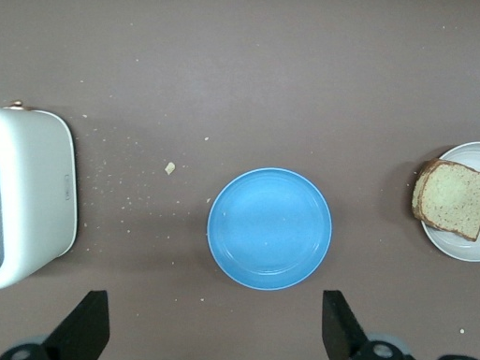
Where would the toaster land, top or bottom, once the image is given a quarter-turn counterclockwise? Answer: Bottom
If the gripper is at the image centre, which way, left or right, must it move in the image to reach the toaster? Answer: Left
